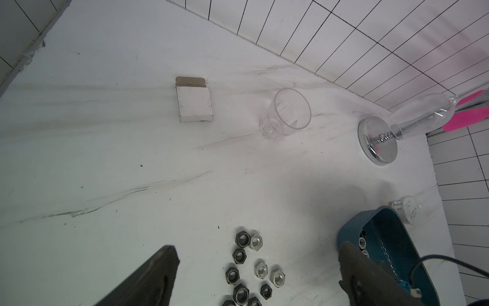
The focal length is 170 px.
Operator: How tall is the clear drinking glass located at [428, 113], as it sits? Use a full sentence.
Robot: The clear drinking glass located at [428, 113] stands 20.2 centimetres high.
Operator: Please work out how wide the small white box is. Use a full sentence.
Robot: The width across the small white box works out to 6.1 centimetres.
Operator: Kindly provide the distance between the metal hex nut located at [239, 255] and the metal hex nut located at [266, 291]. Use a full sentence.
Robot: Taking depth into account, the metal hex nut located at [239, 255] and the metal hex nut located at [266, 291] are 7.7 centimetres apart.
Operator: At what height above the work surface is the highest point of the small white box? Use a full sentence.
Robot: The top of the small white box is 2.0 centimetres above the work surface.
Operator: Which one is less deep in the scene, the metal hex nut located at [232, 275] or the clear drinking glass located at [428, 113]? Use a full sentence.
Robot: Between the metal hex nut located at [232, 275] and the clear drinking glass located at [428, 113], the one more in the foreground is the metal hex nut.
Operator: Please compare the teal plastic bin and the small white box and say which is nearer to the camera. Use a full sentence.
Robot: Between the teal plastic bin and the small white box, the one more in the foreground is the small white box.
